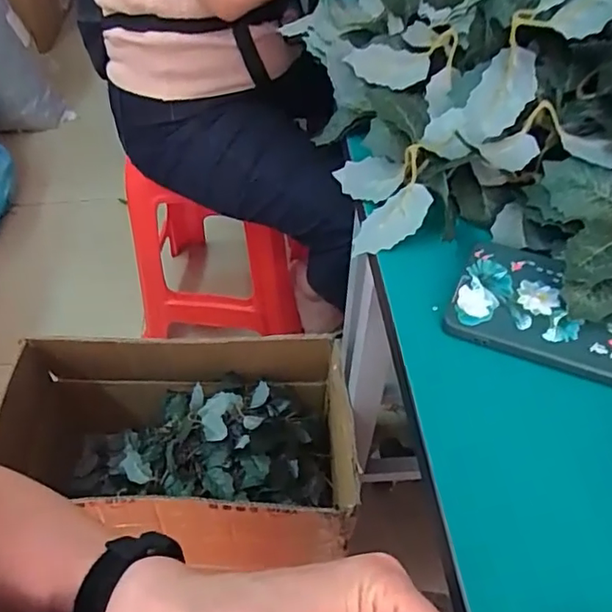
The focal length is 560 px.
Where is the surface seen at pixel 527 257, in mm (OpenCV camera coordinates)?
(137, -28, 370)

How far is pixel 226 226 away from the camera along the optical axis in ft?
4.810

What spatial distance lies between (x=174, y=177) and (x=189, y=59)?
0.172 metres

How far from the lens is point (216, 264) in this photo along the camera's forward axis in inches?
67.51

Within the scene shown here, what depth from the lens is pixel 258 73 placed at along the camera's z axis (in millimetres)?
889

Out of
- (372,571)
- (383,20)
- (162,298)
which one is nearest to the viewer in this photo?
(372,571)

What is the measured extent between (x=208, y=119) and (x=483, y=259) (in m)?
0.594

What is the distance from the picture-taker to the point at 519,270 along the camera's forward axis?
0.362 metres

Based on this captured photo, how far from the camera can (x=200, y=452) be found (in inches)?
32.69

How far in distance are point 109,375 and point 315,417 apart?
1.261 ft

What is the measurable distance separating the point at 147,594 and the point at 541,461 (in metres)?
0.228

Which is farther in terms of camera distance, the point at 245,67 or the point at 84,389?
the point at 84,389

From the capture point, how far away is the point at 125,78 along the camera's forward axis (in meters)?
0.842

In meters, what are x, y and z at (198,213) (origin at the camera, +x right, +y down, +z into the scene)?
(-0.278, -0.228, 1.412)

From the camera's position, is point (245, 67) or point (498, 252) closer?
point (498, 252)

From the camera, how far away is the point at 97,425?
1.105m

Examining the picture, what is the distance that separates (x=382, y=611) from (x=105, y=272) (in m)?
1.460

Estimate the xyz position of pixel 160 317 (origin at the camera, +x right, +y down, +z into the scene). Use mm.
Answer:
(-322, 29, 1196)

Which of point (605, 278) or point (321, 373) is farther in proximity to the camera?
point (321, 373)

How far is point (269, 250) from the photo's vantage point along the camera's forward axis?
1166 mm

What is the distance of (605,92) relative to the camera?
14.73 inches

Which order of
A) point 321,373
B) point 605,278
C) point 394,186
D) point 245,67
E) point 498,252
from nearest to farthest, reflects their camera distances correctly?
1. point 605,278
2. point 498,252
3. point 394,186
4. point 245,67
5. point 321,373

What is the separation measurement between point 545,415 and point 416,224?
5.64 inches
